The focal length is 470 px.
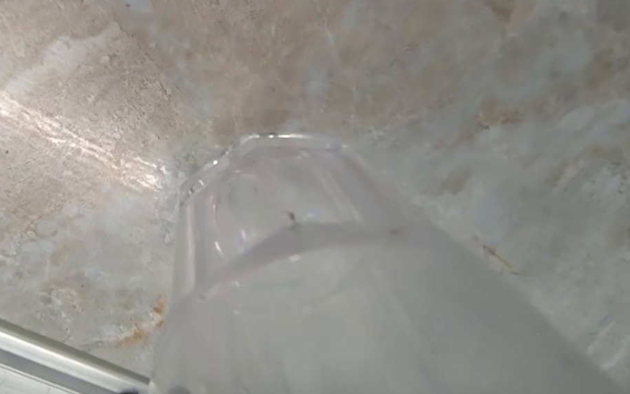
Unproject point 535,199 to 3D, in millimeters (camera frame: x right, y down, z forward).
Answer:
(85, -1, 237)

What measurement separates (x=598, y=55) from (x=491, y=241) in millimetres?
77

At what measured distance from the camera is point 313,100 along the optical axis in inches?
7.23

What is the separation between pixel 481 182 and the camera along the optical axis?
8.84 inches

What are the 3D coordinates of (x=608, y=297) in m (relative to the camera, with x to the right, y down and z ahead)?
(0.124, 0.040, 0.275)

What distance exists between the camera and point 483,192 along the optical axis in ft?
0.746

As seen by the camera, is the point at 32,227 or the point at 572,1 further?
the point at 572,1

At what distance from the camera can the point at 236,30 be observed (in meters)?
0.162

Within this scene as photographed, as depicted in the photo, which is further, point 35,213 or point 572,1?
point 572,1

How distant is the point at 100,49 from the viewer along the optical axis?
5.81 inches

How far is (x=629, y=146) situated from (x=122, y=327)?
8.65 inches

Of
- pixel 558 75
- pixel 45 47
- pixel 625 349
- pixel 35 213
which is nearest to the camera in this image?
pixel 45 47

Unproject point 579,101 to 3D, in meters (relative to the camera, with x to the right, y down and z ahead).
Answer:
(0.095, -0.036, 0.221)

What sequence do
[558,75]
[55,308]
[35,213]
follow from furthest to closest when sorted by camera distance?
[558,75]
[55,308]
[35,213]

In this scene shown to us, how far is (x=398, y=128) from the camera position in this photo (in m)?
0.201

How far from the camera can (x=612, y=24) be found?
0.210 meters

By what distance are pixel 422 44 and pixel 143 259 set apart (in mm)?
133

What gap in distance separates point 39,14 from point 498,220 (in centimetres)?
20.2

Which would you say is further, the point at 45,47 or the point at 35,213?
the point at 35,213

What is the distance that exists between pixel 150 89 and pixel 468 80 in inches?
4.70

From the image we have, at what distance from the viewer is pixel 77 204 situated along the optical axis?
169 millimetres

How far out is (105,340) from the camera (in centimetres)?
20.1

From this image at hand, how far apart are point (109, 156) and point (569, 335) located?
232 mm
